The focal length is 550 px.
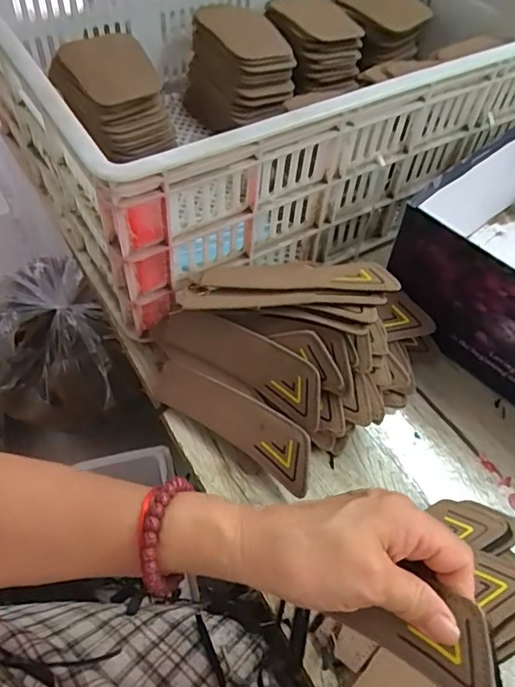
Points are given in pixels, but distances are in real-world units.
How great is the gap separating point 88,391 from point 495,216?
0.65 meters

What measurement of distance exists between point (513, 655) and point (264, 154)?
397 millimetres

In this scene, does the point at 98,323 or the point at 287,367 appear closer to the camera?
the point at 287,367

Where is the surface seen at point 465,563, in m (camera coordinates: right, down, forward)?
(0.102, 0.108, 0.265)

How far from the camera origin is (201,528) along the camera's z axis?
0.26 m

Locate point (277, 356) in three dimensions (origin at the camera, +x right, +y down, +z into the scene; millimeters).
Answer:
(15, 11, 430)

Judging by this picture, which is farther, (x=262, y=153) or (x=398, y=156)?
(x=398, y=156)

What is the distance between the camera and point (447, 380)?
512mm

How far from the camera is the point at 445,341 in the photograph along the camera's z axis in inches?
20.34

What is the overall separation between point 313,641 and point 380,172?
16.40 inches

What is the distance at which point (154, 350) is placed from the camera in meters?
0.51

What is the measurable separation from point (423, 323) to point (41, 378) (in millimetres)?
646

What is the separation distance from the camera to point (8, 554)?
0.882 feet

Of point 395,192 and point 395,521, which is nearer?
point 395,521

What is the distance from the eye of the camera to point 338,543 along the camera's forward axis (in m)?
0.24

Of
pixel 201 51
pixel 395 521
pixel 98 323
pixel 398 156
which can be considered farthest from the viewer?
pixel 98 323

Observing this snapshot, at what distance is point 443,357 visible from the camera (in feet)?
1.72

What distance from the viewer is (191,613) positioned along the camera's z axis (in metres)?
0.39

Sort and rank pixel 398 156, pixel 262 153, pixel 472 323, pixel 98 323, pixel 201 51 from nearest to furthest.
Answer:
pixel 262 153 < pixel 472 323 < pixel 398 156 < pixel 201 51 < pixel 98 323

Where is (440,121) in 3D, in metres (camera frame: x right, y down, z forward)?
(0.176, -0.212, 0.550)

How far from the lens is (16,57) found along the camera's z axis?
449mm

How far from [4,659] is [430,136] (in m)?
0.57

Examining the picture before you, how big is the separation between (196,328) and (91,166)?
0.498ft
